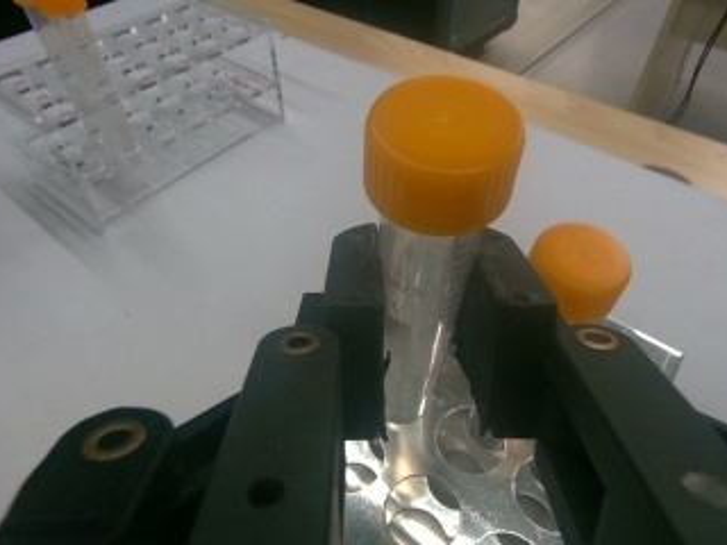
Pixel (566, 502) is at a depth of 7.0 centimeters.
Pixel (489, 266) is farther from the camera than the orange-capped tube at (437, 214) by 2.0 centimeters.
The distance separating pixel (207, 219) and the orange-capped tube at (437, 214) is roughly 26.1 centimeters.
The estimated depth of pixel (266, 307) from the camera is 25.9 centimeters.
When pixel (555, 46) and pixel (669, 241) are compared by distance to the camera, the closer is pixel (669, 241).
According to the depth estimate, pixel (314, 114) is 37.7 centimeters from the camera.
